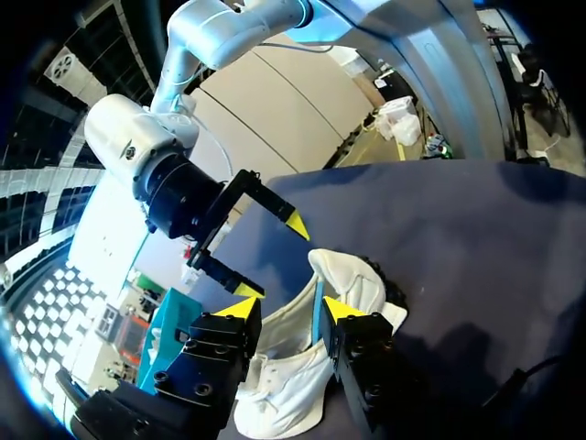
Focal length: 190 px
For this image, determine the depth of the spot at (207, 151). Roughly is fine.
~188 cm
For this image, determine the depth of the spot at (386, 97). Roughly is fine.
~184 cm
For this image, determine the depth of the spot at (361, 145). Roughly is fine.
~221 cm
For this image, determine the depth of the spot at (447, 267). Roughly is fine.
~16 cm
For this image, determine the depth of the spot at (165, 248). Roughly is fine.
~205 cm
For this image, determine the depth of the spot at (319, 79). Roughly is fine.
~200 cm
